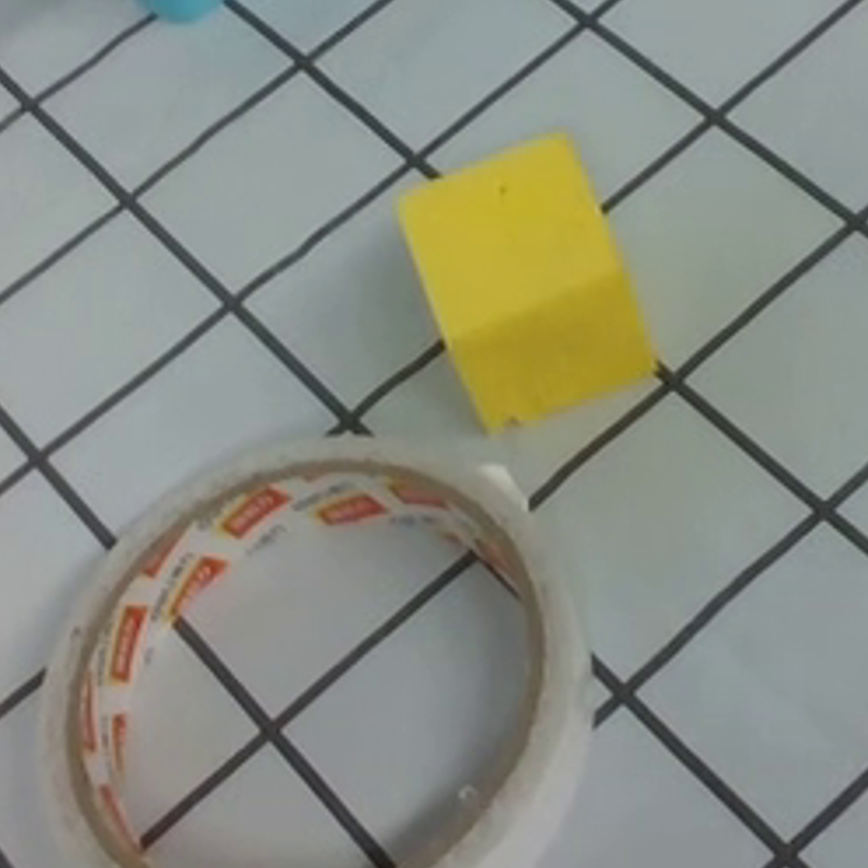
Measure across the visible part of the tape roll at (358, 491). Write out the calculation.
Actual span ≈ 9.0 cm
Edge pixels: (47, 791), (582, 638)
Span in pixels = √((582 - 47)² + (791 - 638)²) = 556 px
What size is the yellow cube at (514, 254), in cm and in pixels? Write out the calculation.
Actual span ≈ 4.7 cm
Edge pixels: (479, 162), (572, 403)
Span in pixels = √((572 - 479)² + (403 - 162)²) = 258 px
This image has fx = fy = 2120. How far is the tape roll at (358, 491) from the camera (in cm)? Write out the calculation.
Depth = focal length · actual span / span in pixels = 2120 · 9.0 / 556 = 34.3 cm
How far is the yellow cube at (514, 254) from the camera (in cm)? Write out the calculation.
Depth = focal length · actual span / span in pixels = 2120 · 4.7 / 258 = 38.6 cm
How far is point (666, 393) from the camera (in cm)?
39.2
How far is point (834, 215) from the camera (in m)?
0.410
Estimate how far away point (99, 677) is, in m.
0.364
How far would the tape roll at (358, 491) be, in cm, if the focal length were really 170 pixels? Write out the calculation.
Depth = focal length · actual span / span in pixels = 170 · 9.0 / 556 = 2.8 cm
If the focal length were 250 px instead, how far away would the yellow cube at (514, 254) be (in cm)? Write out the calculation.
Depth = focal length · actual span / span in pixels = 250 · 4.7 / 258 = 4.6 cm
